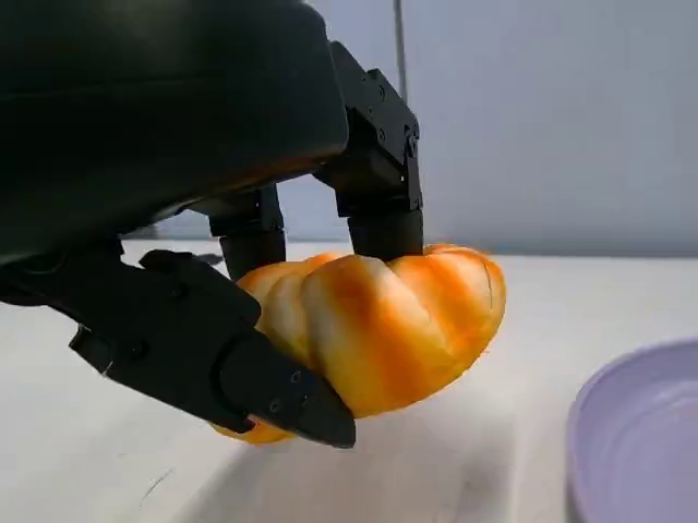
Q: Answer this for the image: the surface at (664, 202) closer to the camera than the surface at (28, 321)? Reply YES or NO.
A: YES
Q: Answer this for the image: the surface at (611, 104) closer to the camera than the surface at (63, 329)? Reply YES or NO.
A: YES
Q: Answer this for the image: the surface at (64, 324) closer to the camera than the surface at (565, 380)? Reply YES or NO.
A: NO
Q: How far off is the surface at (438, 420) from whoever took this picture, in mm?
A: 196
